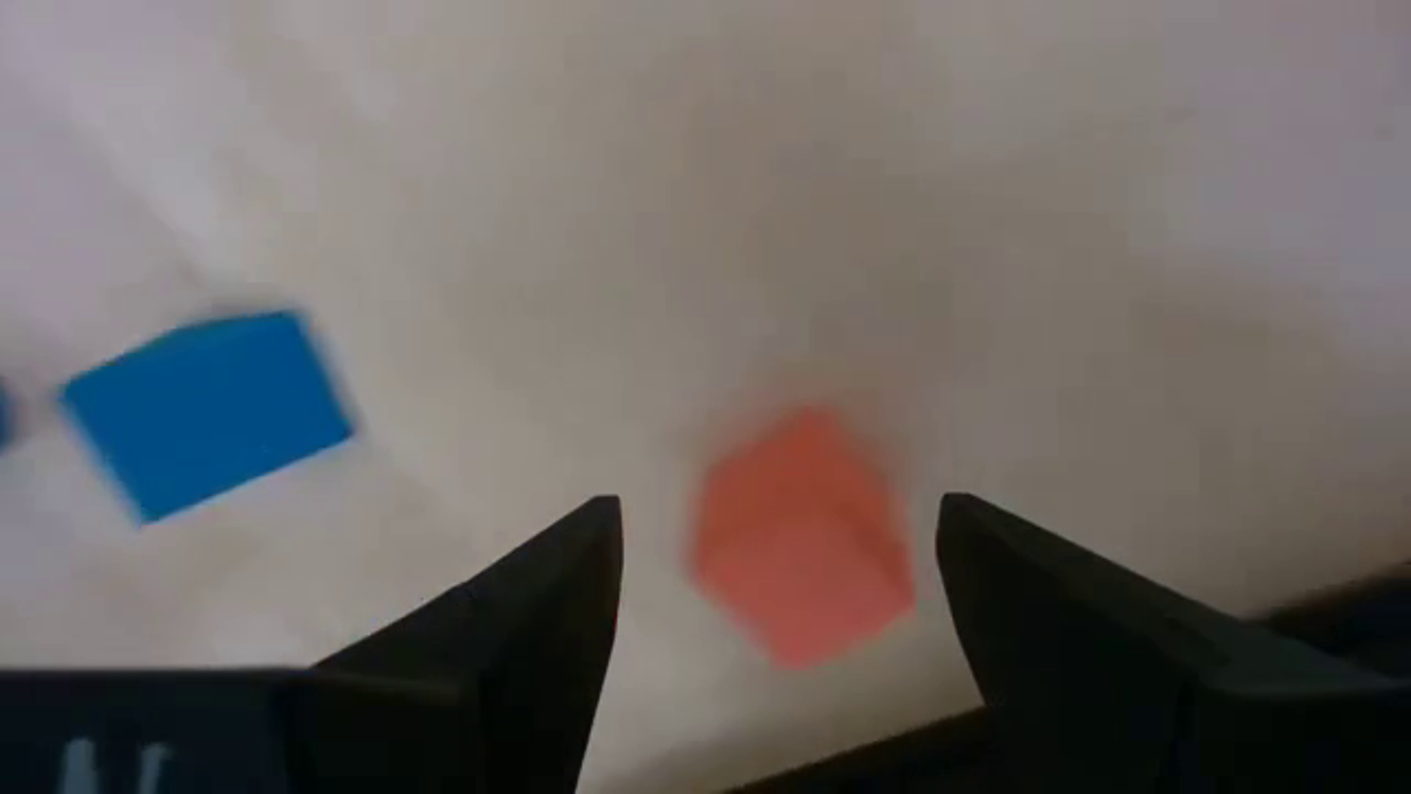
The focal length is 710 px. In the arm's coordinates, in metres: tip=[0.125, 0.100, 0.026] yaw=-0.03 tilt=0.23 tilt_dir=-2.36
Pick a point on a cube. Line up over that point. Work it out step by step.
Cube: pixel (799, 532)
Spot straight below the gripper: (789, 418)
Offset right in the picture ≈ 0.004 m
Offset up in the picture ≈ -0.007 m
Picture right, in the arm's axes = (cos(yaw), sin(yaw)) = (cos(-0.03), sin(-0.03)) = (1.000, -0.030)
Picture up, in the arm's axes = (-sin(yaw), cos(yaw)) = (0.030, 1.000)
Move = offset right × picture right + offset up × picture up = 0.004 × (1.000, -0.030) + (-0.007) × (0.030, 1.000) = (0.004, -0.007) m
New position = tip + move = (0.125, 0.100) + (0.004, -0.007) = (0.129, 0.093) m
Distance to move = √(0.004² + (-0.007)²) = 0.008 m
Lined up to begin with (within 0.02 m)? 0.008 < 0.02, so yes
